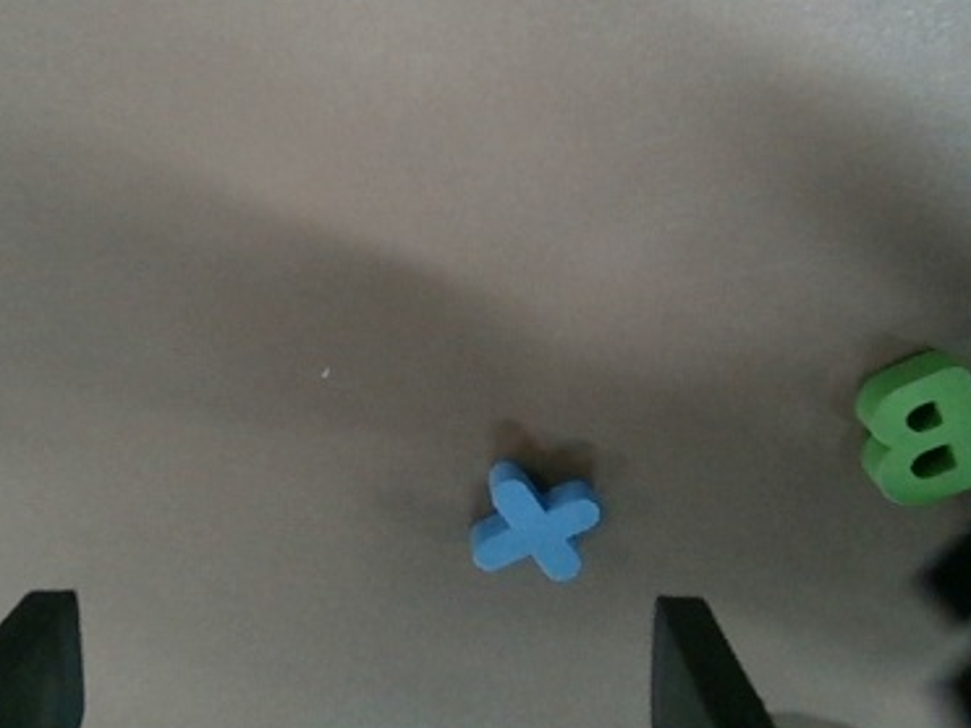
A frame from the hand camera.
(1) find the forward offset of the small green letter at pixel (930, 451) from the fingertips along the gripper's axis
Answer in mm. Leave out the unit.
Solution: 59
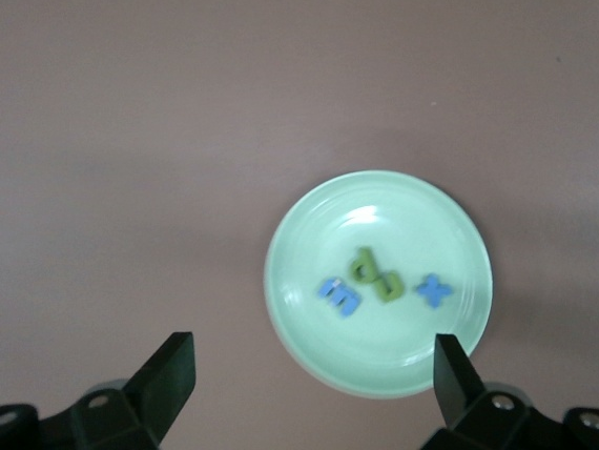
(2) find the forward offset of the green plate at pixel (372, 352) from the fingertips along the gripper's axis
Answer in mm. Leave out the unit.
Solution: 205
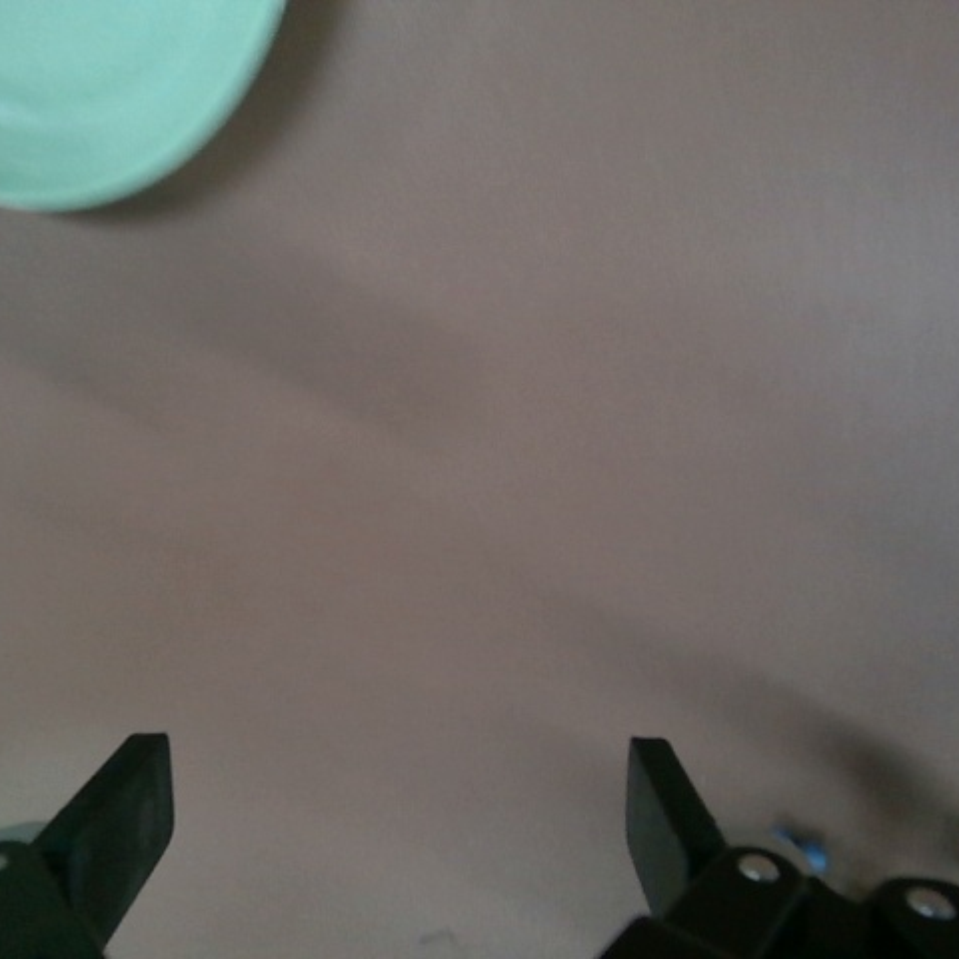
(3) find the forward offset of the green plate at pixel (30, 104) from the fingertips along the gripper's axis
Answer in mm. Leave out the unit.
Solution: 118
